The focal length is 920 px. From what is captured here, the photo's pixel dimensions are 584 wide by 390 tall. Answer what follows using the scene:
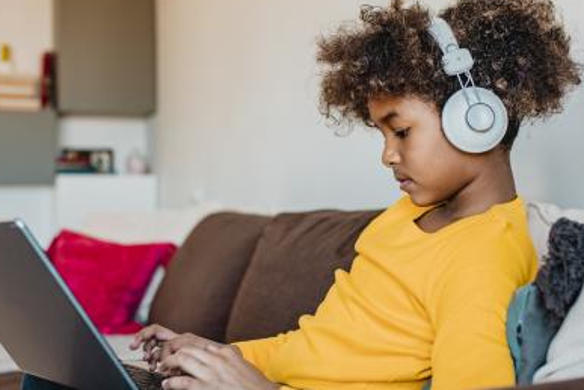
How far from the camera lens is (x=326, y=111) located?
57.2 inches

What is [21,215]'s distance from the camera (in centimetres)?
495

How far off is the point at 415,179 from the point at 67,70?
12.6ft

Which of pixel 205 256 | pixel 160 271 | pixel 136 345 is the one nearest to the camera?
pixel 136 345

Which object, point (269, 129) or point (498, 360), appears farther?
point (269, 129)

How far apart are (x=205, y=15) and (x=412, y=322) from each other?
2829mm

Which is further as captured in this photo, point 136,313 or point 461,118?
point 136,313

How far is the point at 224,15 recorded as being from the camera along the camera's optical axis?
3493 millimetres

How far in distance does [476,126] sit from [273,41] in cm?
185

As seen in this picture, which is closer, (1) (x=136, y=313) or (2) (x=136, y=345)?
(2) (x=136, y=345)

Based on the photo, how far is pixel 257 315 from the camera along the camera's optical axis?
1.93 m

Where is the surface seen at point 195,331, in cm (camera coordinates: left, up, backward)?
(24, -34, -229)

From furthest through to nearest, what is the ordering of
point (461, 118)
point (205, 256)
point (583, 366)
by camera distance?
point (205, 256) → point (461, 118) → point (583, 366)

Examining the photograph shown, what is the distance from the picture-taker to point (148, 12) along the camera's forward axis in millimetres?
4837

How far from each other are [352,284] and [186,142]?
9.63ft

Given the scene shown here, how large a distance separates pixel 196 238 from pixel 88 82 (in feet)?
7.88

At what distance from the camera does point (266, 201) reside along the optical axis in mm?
3056

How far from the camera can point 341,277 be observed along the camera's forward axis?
137 cm

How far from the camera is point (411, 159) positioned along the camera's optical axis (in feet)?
3.98

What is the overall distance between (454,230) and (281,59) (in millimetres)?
1770

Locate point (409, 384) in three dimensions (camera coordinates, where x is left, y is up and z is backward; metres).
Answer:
(-0.15, -0.24, -1.17)

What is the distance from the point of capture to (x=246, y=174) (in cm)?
325

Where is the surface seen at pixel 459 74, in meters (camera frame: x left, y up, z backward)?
(-0.21, 0.15, -1.17)
